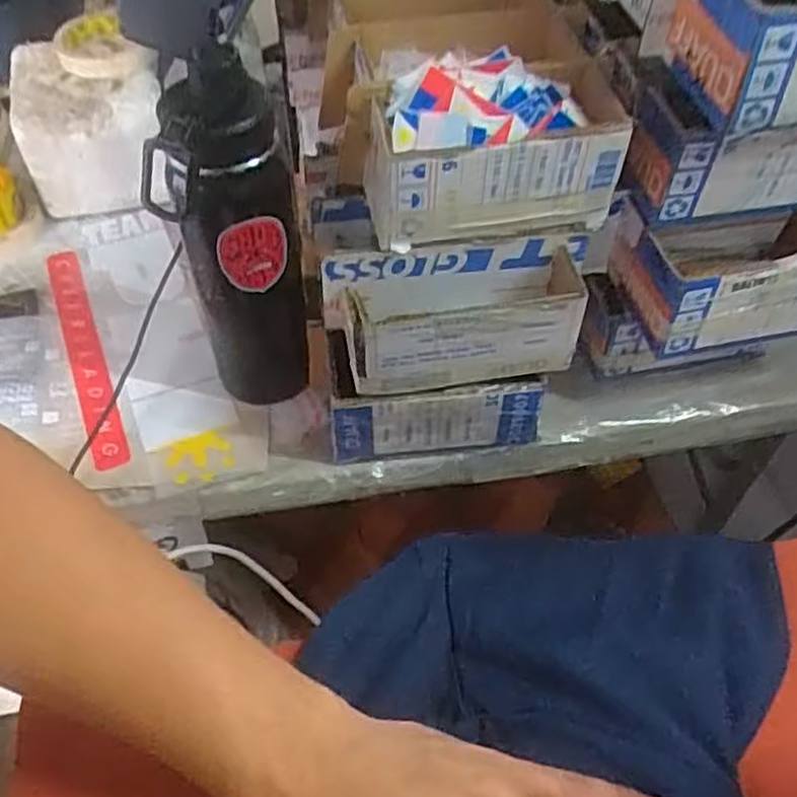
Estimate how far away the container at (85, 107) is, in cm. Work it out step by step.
Endpoints: (74, 19), (74, 218)
Actual size ≈ 19.7 cm
Apparent size = 218 - 19 = 199 px
Focal length ≈ 770 px
Distance = focal length × actual size / apparent size = 770 × 19.7 / 199 = 76.2 cm
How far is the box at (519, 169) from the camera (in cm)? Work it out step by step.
Endpoints: (365, 170), (630, 139)
Actual size ≈ 17.2 cm
Apparent size = √((630 - 365)² + (170 - 139)²) = 267 px
Distance = focal length × actual size / apparent size = 770 × 17.2 / 267 = 49.6 cm
